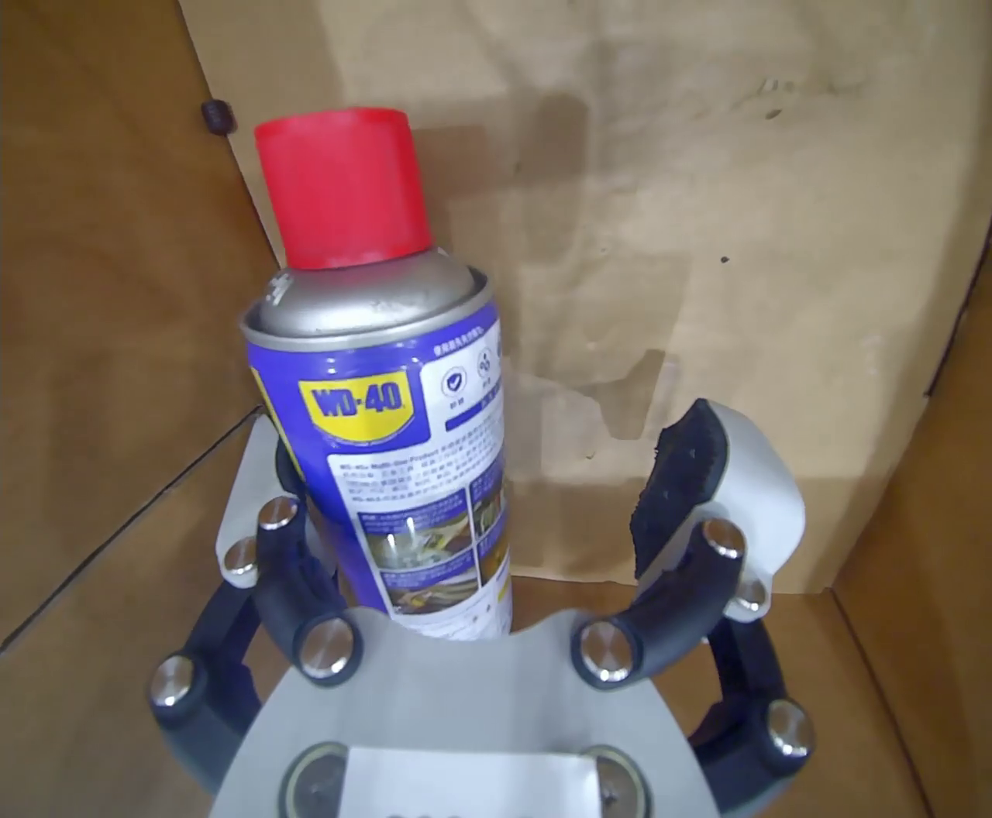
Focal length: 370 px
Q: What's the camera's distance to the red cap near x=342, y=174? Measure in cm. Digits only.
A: 6.5
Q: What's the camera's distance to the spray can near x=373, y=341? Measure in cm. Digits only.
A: 6.7
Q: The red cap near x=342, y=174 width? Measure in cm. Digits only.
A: 2.9
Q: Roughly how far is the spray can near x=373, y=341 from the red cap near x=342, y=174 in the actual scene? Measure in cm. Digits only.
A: 3.1
